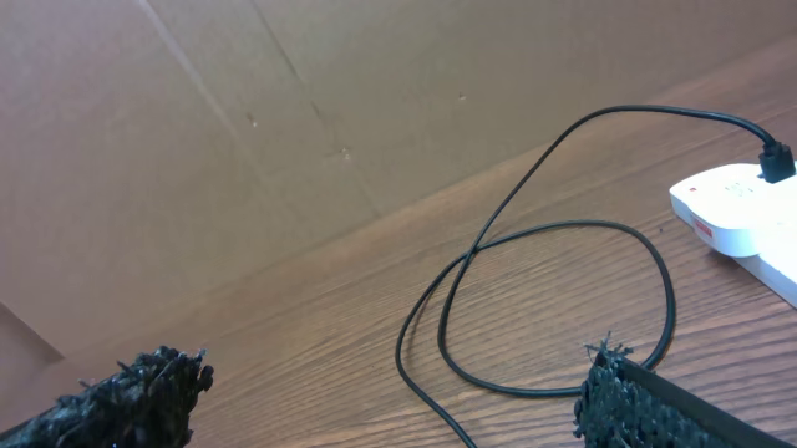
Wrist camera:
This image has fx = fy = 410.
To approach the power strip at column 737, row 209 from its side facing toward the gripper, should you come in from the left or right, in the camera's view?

left

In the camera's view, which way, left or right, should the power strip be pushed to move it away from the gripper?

right

